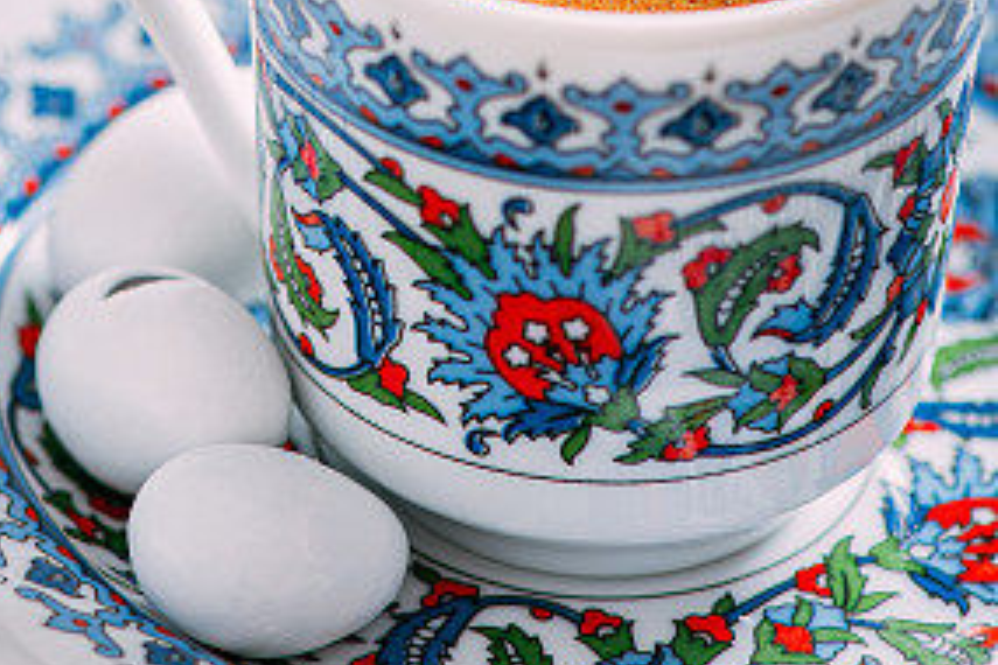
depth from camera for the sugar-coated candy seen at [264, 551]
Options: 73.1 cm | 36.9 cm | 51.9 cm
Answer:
36.9 cm
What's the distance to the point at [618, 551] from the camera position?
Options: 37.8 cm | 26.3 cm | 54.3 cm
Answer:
37.8 cm
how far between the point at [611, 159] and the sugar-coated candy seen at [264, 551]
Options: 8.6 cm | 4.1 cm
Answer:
4.1 cm
